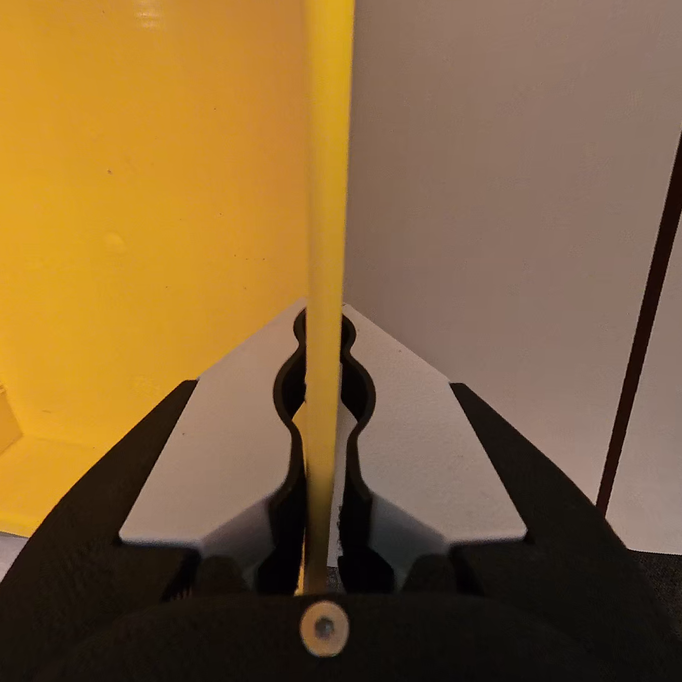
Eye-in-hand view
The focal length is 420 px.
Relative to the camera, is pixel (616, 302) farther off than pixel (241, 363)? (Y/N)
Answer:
Y
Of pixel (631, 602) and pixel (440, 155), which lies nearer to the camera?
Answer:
pixel (631, 602)
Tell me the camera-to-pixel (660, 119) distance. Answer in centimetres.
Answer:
14.9 centimeters
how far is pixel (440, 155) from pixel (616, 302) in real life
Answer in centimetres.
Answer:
10.0 centimeters
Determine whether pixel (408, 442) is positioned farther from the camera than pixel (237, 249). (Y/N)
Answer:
N
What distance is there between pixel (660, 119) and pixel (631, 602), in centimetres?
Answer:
16.2 centimeters
